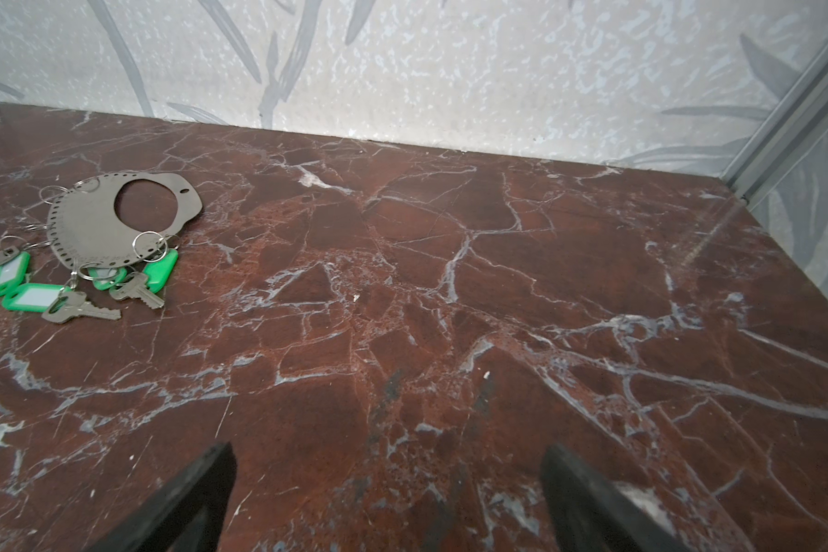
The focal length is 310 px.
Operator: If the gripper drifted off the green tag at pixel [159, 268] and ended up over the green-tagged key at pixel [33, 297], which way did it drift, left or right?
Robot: left
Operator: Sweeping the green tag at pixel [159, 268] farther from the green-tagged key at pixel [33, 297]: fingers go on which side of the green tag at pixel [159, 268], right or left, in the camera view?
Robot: left
